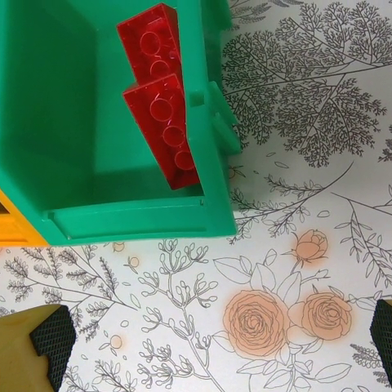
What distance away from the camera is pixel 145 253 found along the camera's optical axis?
0.220 m

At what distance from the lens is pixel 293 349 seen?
178mm

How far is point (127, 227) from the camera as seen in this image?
0.602 feet

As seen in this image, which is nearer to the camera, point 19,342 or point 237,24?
point 19,342

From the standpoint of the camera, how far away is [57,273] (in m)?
0.244

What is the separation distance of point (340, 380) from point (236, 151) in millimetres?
141

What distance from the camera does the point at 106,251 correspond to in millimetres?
231

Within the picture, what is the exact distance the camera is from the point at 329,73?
19.1 cm

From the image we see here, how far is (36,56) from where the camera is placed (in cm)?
19.6

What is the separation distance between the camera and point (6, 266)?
0.262 metres

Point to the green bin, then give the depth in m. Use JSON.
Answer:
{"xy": [118, 221], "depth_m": 0.182}

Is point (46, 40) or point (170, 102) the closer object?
point (170, 102)

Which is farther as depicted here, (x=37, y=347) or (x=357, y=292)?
(x=357, y=292)

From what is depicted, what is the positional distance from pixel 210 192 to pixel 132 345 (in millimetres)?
129

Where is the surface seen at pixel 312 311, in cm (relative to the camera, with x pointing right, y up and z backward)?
(6.6, -6.6, -17.7)

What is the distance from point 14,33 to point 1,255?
170 millimetres

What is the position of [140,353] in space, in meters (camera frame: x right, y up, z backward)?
(-0.036, -0.103, -0.211)

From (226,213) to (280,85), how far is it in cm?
9.9
